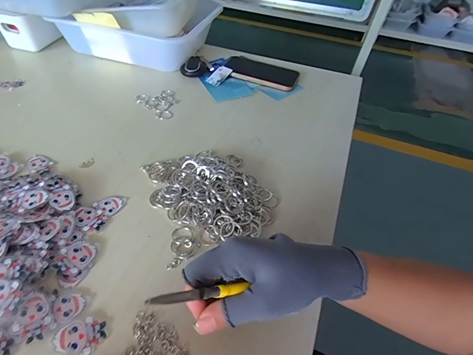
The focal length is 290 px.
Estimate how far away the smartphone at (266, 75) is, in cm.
59.2
